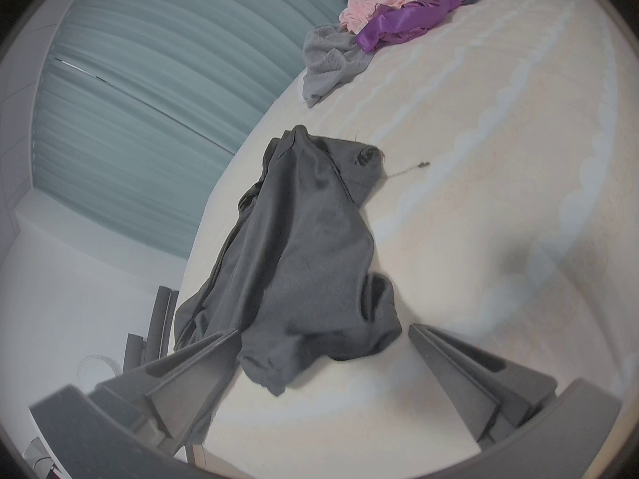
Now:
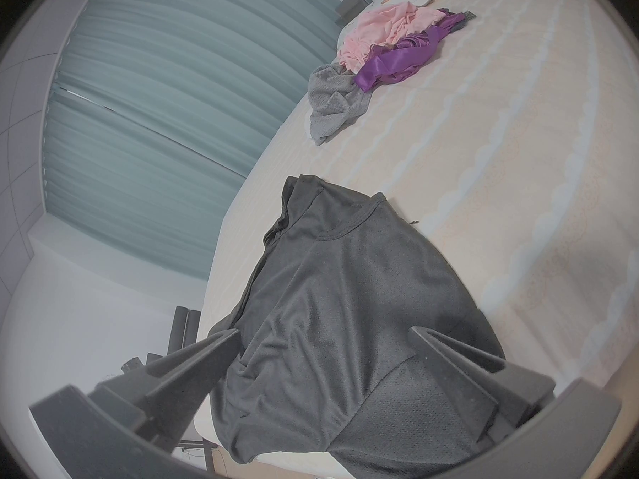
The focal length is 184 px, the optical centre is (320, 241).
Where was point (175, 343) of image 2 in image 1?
[156, 325]
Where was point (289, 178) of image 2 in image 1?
[273, 140]
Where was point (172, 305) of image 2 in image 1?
[155, 285]
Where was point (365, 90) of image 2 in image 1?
[366, 51]
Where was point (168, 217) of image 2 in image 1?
[154, 193]
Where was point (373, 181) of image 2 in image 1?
[368, 128]
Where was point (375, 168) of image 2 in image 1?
[372, 115]
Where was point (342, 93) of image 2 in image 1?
[341, 50]
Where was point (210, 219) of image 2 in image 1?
[197, 197]
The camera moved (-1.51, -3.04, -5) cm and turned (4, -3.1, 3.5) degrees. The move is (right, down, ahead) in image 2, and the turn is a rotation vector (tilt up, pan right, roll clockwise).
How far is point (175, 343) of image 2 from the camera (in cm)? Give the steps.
In image 1: (156, 325)
Lens distortion: too large to triangulate
Depth ≈ 156.6 cm
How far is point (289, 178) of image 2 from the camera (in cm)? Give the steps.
In image 1: (273, 140)
Lens distortion: too large to triangulate
Depth ≈ 39.0 cm
